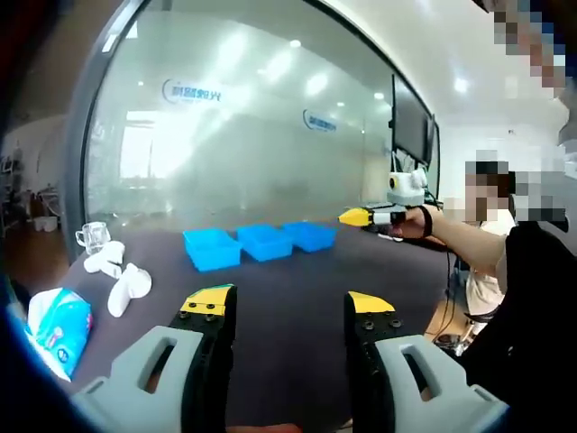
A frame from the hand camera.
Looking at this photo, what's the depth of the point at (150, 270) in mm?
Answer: Maybe 337 mm.
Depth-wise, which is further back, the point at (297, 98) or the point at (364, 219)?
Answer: The point at (297, 98) is further away.
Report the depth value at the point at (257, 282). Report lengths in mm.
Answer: Somewhere near 377 mm.
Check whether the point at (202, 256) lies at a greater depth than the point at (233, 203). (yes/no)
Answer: no
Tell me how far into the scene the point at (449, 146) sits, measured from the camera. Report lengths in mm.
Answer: 2293 mm from the camera.
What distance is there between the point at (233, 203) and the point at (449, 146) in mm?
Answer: About 3450 mm.
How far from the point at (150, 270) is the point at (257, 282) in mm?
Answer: Around 263 mm, point to point.
